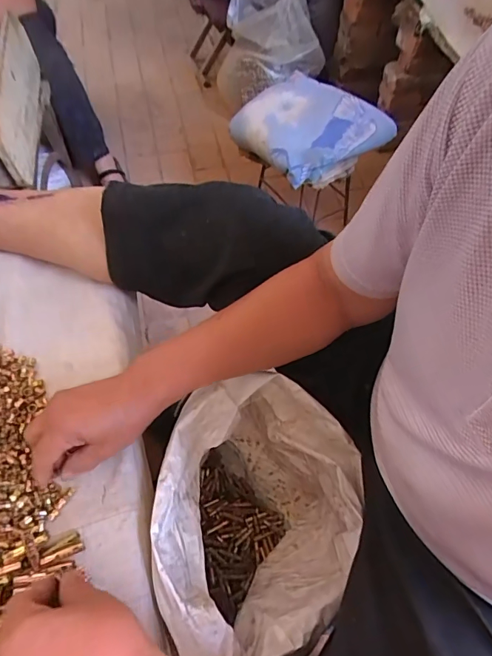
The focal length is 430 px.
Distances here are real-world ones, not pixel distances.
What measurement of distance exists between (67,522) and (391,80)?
177.9cm

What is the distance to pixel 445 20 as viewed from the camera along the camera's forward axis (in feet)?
4.27

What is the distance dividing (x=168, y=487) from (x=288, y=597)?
7.13 inches

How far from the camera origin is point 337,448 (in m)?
0.56

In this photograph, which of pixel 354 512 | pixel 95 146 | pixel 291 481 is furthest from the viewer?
pixel 95 146

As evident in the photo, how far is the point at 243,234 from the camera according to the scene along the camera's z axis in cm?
52.6

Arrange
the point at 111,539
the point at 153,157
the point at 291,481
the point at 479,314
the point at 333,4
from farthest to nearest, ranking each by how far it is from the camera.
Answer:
1. the point at 333,4
2. the point at 153,157
3. the point at 291,481
4. the point at 111,539
5. the point at 479,314

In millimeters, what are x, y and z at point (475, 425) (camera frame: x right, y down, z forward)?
(154, 66, 285)

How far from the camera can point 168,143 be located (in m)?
1.65

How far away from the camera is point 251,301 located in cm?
46.7

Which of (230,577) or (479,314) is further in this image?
(230,577)

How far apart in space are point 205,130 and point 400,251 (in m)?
1.44

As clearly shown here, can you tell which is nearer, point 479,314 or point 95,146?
point 479,314

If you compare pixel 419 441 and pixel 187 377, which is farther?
pixel 187 377

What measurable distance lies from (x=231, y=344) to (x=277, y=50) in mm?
1577

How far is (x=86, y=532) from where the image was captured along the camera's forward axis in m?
0.42

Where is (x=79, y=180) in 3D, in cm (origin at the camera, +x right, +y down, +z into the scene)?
(-54.1, -47.8, 141.2)

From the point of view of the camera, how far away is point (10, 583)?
0.39 metres

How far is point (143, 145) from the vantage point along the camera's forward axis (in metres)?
1.61

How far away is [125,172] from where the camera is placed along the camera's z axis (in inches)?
60.58

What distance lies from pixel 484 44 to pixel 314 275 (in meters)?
0.24

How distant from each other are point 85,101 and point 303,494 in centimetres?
126.5

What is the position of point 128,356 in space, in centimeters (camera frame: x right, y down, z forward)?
(-14.6, 3.6, 53.4)
